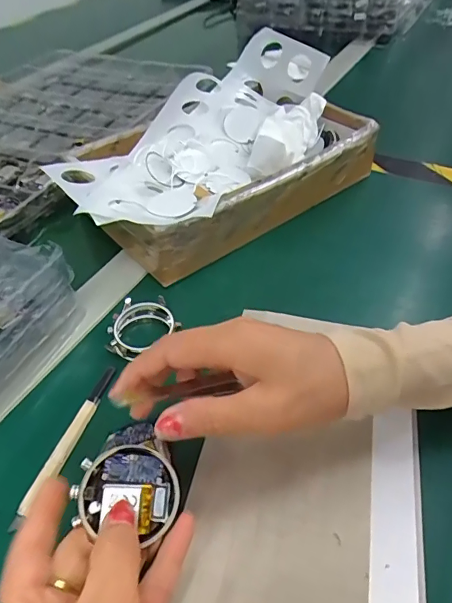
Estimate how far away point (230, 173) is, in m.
0.416
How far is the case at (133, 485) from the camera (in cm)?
21.7
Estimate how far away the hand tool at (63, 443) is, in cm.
29.2
